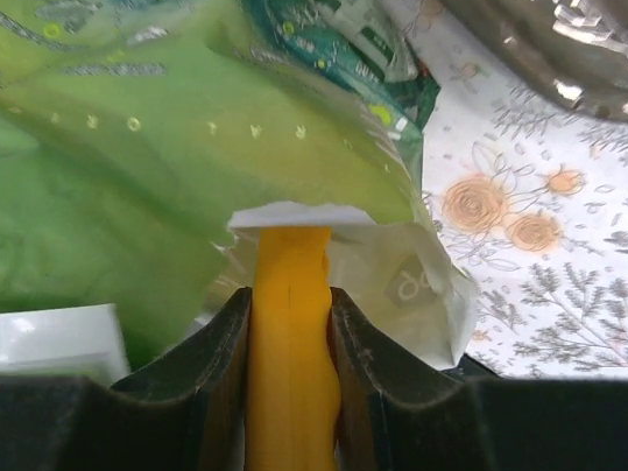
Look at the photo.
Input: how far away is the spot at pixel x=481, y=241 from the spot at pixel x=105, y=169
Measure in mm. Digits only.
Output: 271
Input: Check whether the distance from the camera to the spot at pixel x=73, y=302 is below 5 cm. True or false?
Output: false
